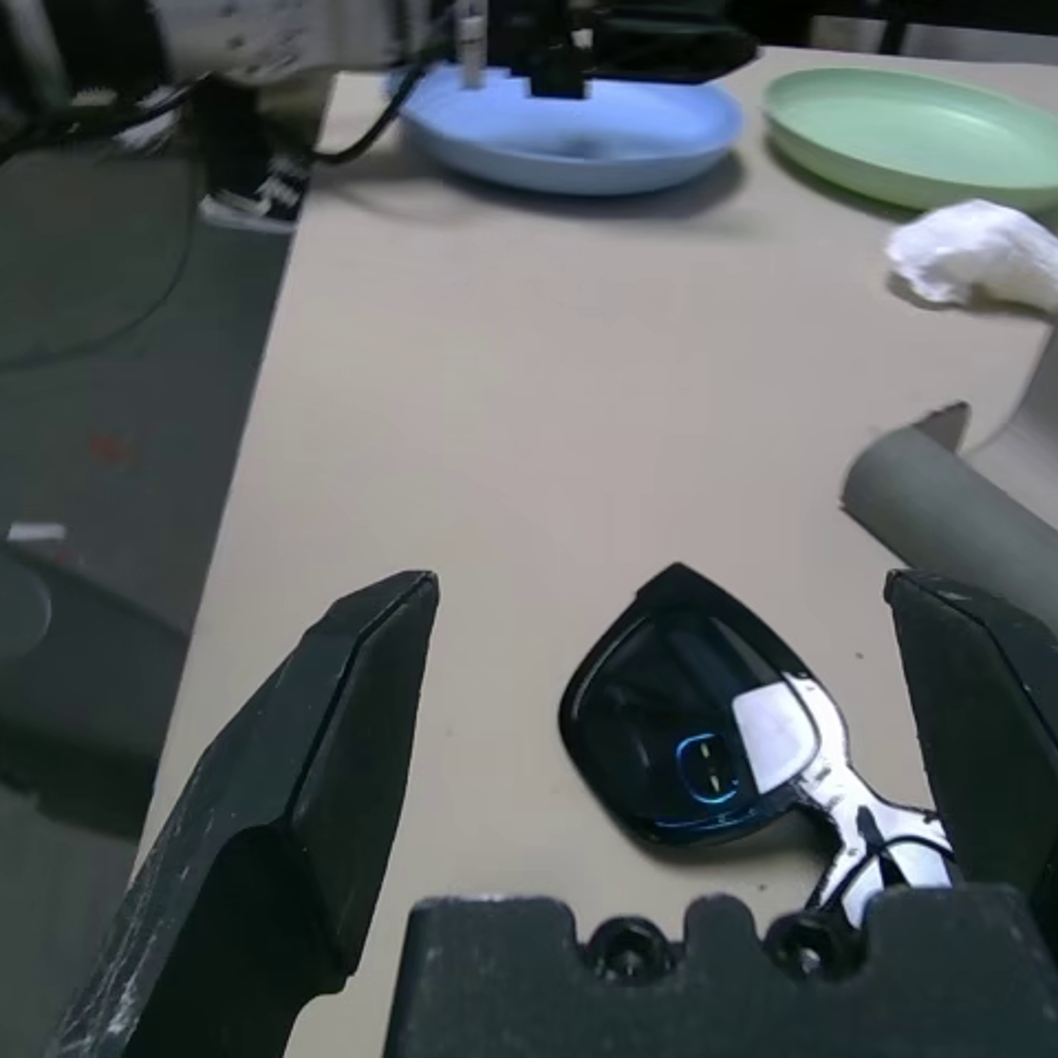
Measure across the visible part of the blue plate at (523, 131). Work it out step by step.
True size ≈ 16.1 cm
Edges: (403, 122), (731, 147)
Apparent size = √((731 - 403)² + (147 - 122)²) = 329 px
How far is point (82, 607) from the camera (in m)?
0.406
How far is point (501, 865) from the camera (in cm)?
18.0
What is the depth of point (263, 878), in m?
0.076
